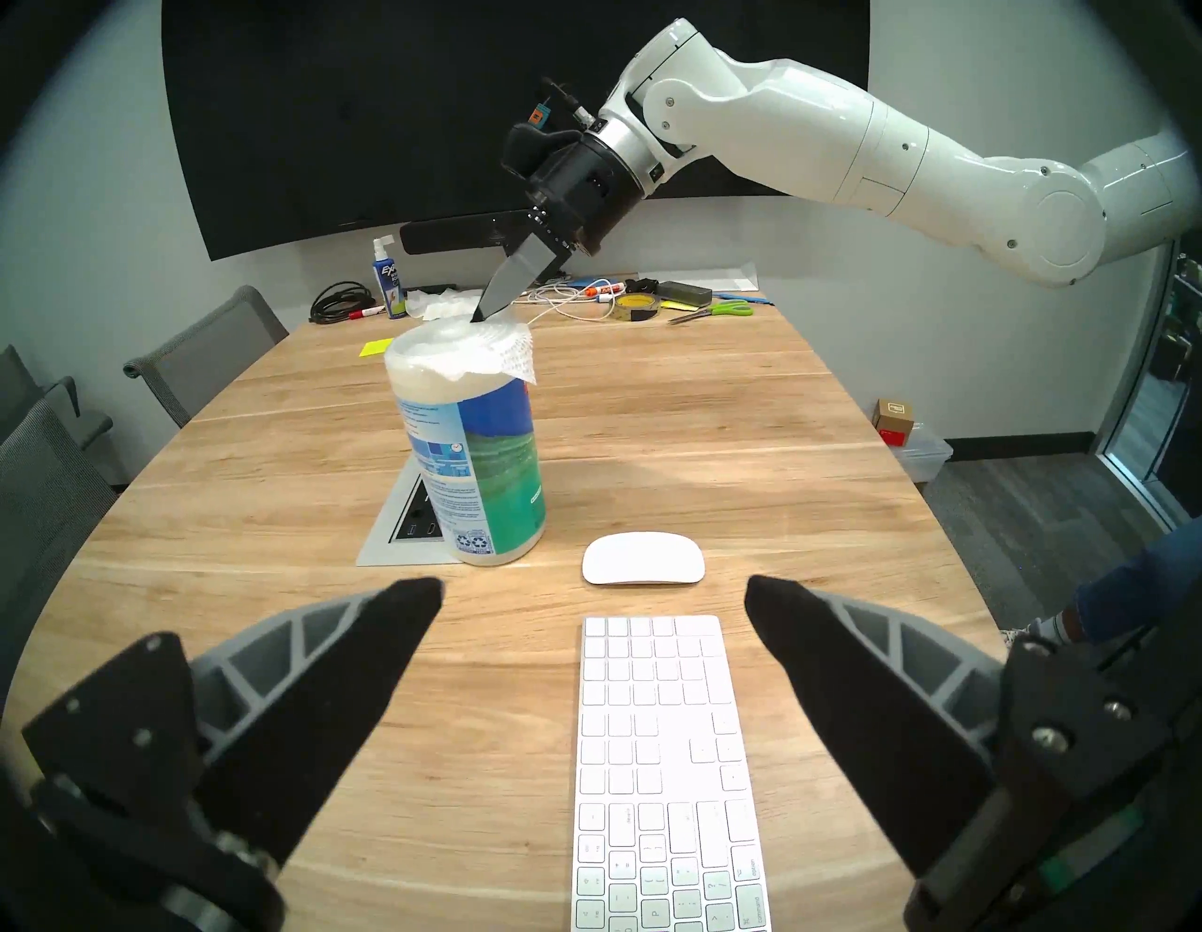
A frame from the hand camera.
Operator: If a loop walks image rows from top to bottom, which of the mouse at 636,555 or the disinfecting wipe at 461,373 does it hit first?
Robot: the disinfecting wipe
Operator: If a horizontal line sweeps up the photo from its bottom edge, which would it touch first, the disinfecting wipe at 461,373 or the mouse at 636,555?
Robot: the mouse
